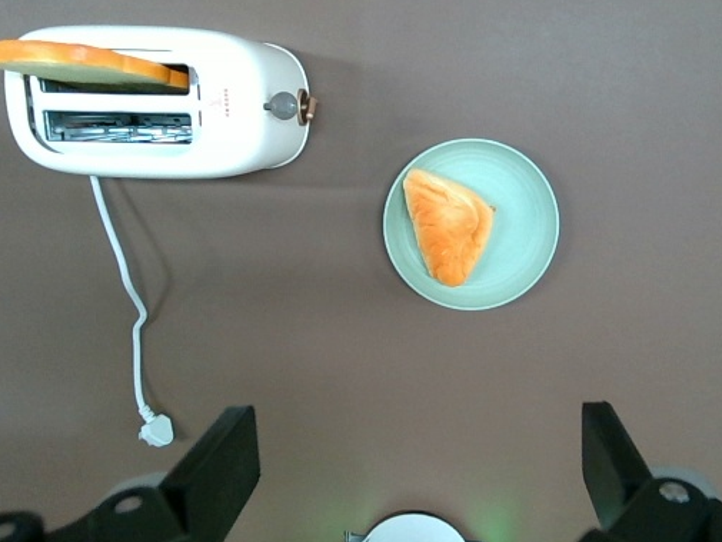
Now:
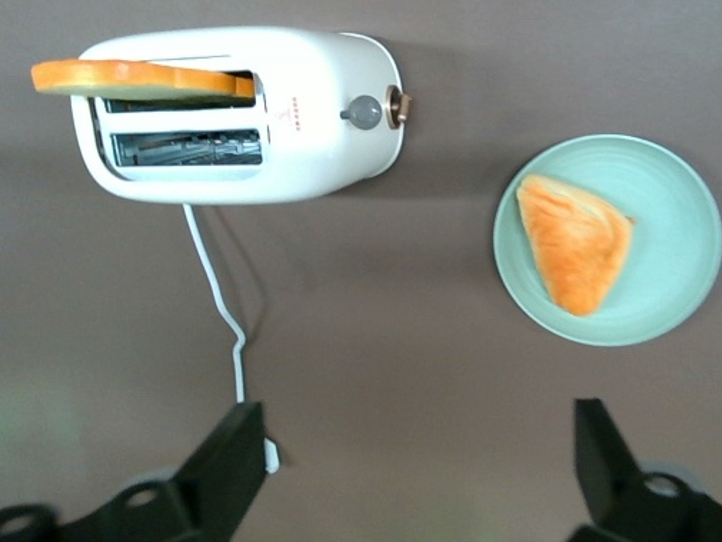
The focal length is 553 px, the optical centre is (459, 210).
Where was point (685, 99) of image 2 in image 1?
[534, 115]
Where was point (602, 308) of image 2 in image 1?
[470, 280]
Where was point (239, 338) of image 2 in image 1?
[141, 315]
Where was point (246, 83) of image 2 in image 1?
[180, 75]
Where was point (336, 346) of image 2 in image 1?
[237, 320]
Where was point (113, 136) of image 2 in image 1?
[45, 112]
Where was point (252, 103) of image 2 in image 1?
[185, 92]
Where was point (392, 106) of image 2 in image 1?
[302, 106]
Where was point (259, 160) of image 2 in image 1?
[189, 140]
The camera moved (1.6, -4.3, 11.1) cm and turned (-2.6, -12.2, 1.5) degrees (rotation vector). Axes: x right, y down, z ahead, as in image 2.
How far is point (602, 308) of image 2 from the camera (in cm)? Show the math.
Same point in image 1: (470, 280)
Lens distortion: small
With the camera's turn undone = (470, 280) rotated by (2.6, 12.2, -1.5) degrees = (591, 254)
Shift in y = 254 - 308 = -54 px
Pixels from centre = 254 - 210 = 44 px
Depth = (focal length * move down - pixels from centre * move ahead) / shift = (553 * (-4.3) - 44 * 11.1) / (-54) = (-2377.9 - 488.4) / (-54) = -2866.3 / (-54) = 53.1 cm
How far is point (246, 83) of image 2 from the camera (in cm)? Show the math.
Same point in image 1: (180, 75)
Lens distortion: small
With the camera's turn undone = (180, 75) rotated by (2.6, 12.2, -1.5) degrees = (310, 65)
Shift in x = 310 - 246 = 64 px
Pixels from centre = 310 - 459 = -149 px
Depth = (focal length * move right - pixels from centre * move ahead) / shift = (553 * 1.6 - (-149) * 11.1) / 64 = (884.8 - (-1653.9)) / 64 = 2538.7 / 64 = 39.7 cm
